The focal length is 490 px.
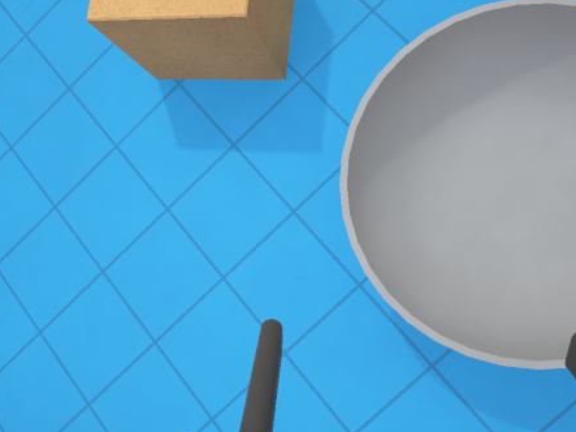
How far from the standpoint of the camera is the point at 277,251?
0.242 meters

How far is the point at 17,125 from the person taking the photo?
0.299 metres

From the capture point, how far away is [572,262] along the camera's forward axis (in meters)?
0.201

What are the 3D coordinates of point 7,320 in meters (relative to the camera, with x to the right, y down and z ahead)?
(-0.156, 0.059, 0.278)

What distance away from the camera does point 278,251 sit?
0.242m

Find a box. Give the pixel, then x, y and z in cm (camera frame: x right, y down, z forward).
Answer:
(196, 1), at (-3.7, -8.8, 20.8)

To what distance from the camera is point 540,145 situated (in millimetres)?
213

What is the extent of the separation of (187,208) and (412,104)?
12.5 cm

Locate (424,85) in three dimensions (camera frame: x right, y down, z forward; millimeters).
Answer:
(61, -58, 215)

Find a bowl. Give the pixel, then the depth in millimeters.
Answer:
[541,181], 210 millimeters

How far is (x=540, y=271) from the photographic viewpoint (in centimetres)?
20.3

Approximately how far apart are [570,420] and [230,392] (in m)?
0.153

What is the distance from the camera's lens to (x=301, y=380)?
228mm

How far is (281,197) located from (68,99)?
14.3 centimetres

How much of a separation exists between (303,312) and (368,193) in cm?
6.7

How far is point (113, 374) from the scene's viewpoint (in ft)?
0.836
